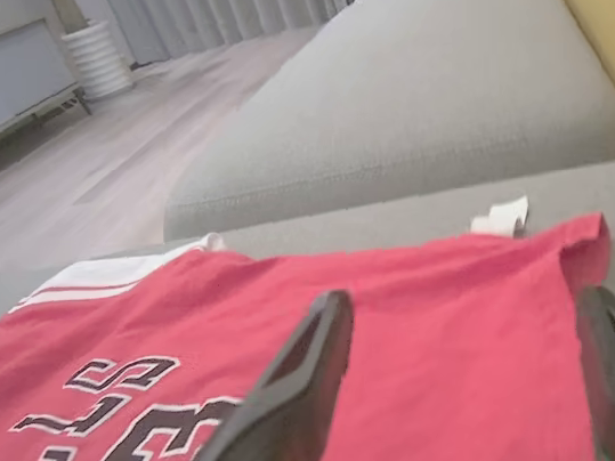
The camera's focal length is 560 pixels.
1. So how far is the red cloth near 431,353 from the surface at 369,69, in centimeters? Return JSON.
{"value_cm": 62.3}
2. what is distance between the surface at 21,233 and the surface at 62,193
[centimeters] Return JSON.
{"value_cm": 25.6}
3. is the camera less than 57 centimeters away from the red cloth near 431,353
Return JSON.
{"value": true}
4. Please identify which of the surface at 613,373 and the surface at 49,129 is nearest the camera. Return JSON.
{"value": "surface at 613,373"}
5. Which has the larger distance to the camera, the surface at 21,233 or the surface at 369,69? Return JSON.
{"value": "surface at 21,233"}
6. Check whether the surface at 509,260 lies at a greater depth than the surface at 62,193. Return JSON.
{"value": false}
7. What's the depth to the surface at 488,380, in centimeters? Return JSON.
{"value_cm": 21.7}
